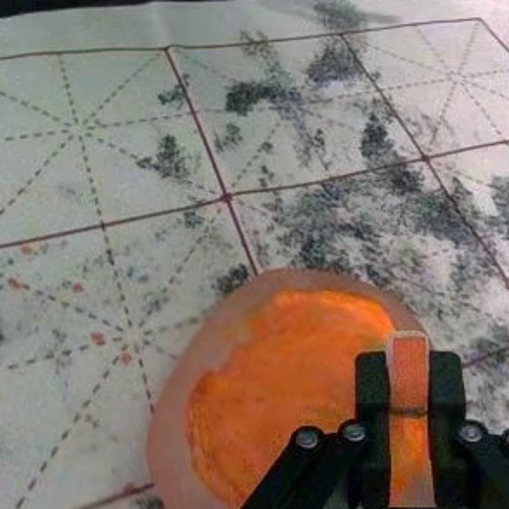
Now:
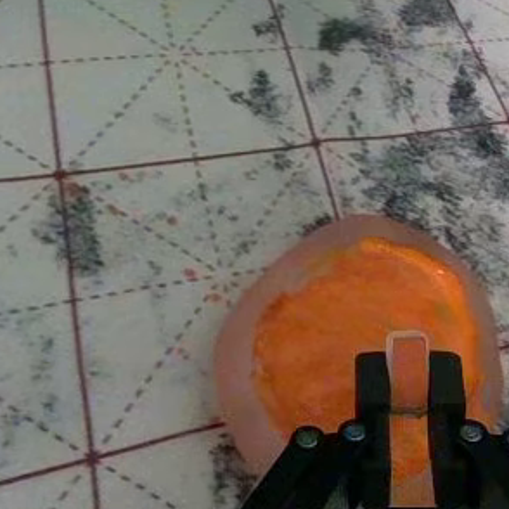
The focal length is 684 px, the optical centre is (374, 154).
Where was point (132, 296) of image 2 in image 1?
[34, 367]
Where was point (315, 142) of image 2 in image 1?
[226, 197]
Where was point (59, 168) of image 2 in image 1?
out of view
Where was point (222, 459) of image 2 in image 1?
out of view
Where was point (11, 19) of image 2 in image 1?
out of view
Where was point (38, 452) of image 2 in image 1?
out of view
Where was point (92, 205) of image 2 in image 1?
out of view
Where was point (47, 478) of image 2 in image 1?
out of view
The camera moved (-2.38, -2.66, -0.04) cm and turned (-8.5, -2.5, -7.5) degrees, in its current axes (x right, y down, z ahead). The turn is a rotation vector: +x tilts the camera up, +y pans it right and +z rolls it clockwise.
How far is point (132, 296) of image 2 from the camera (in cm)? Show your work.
In image 1: (34, 367)
Lens distortion: small
Without the rotation = (34, 367) rotated by (8.5, 2.5, 7.5) degrees = (63, 216)
Disparity in y = 216 - 296 = -80 px
Pixels from centre = 216 - 154 = 62 px
Depth = (focal length · move down - pixels from centre · move ahead) / disparity = (684 · (-2.66) - 62 · (-0.04)) / (-80) = (-1819.44 - (-2.48)) / (-80) = -1816.96 / (-80) = 22.7 cm
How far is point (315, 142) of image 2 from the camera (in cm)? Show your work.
In image 1: (226, 197)
Lens distortion: small
Without the rotation = (226, 197) rotated by (8.5, 2.5, 7.5) degrees = (259, 78)
Disparity in y = 78 - 142 = -64 px
Pixels from centre = 78 - 154 = -76 px
Depth = (focal length · move down - pixels from centre · move ahead) / disparity = (684 · (-2.66) - (-76) · (-0.04)) / (-64) = (-1819.44 - 3.04) / (-64) = -1822.48 / (-64) = 28.5 cm
